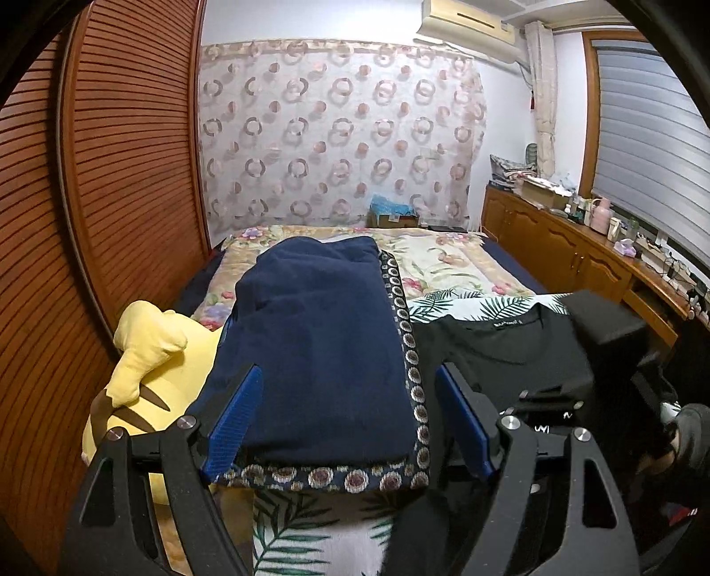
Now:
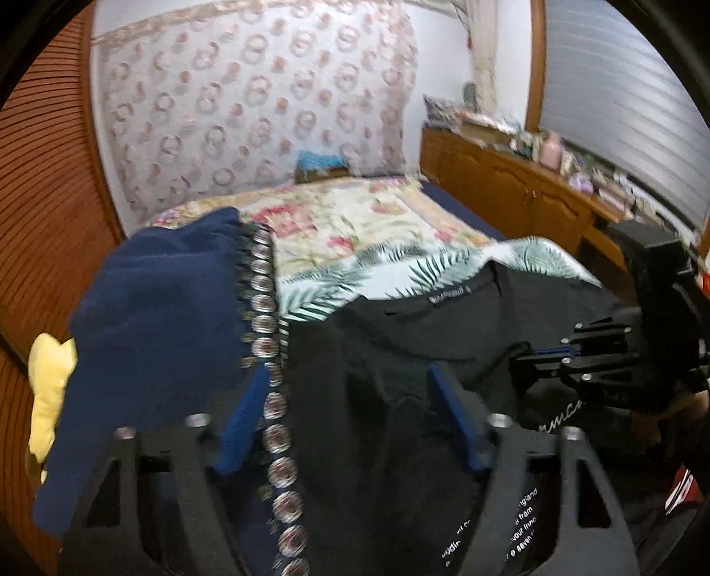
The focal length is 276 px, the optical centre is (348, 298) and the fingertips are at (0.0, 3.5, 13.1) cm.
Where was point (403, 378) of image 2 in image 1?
[476, 371]
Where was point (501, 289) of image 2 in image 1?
[543, 325]
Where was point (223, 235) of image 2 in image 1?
[372, 254]
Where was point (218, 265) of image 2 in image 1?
[378, 274]
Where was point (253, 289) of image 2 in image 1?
[394, 294]
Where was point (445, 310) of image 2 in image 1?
[504, 333]
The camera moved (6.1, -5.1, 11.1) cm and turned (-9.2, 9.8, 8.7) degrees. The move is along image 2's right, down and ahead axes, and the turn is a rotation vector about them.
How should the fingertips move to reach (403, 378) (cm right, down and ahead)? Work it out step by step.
In image 1: (476, 371)
Lens distortion: large, but it mostly cancels out here
With the camera's turn undone = (476, 371) rotated by (9.2, -9.8, -8.7) degrees = (426, 307)
Disparity in y = 307 − 378 = -71 px
Pixels from centre = 307 − 298 = 9 px
Depth = (focal length × move down − pixels from centre × move ahead) ÷ disparity = (276 × (-5.1) − 9 × 11.1) ÷ (-71) = (-1407.6 − 99.9) ÷ (-71) = -1507.5 ÷ (-71) = 21.2 cm
Right of the camera ≈ 4.4 cm
Down from the camera ≈ 6.4 cm
From the fingertips = (right, down, depth) − fingertips = (4.4, 6.4, 21.2) − (0.0, 3.5, 13.1) = (4.4, 2.9, 8.1) cm
If I closed now, would that point be between the fingertips? no
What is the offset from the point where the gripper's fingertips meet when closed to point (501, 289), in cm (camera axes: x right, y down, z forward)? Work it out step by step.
In image 1: (543, 325)
Lens distortion: large, but it mostly cancels out here
With the camera's turn undone = (543, 325) rotated by (9.2, -9.8, -8.7) degrees = (479, 256)
Disparity in y = 256 − 289 = -33 px
Pixels from centre = 256 − 298 = -42 px
Depth = (focal length × move down − pixels from centre × move ahead) ÷ disparity = (276 × (-5.1) − (-42) × 11.1) ÷ (-33) = (-1407.6 − (-466.2)) ÷ (-33) = -941.4 ÷ (-33) = 28.5 cm
Right of the camera ≈ 17.7 cm
Down from the camera ≈ -1.0 cm
From the fingertips = (right, down, depth) − fingertips = (17.7, -1.0, 28.5) − (0.0, 3.5, 13.1) = (17.7, -4.5, 15.4) cm
If I closed now, would that point be between the fingertips? no
